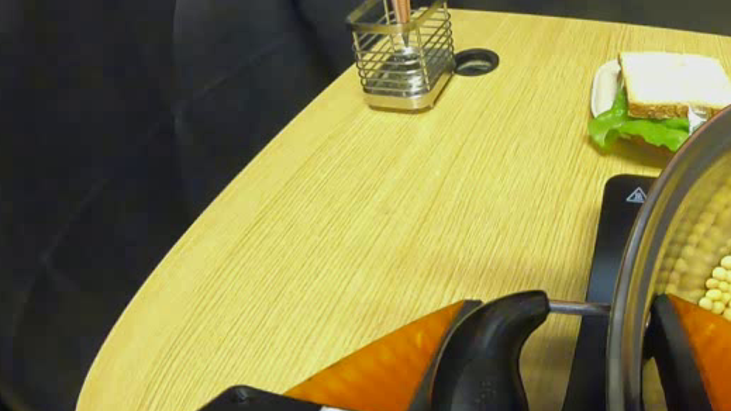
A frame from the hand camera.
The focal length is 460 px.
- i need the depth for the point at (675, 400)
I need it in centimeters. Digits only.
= 7.7
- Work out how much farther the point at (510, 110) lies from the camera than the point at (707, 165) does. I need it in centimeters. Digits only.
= 28.4
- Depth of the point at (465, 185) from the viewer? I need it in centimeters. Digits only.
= 35.2
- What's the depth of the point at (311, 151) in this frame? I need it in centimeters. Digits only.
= 42.7
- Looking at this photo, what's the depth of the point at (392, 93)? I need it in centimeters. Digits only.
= 42.2
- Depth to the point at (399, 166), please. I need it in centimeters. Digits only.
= 38.6
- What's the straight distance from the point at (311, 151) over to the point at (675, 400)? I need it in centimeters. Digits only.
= 38.4
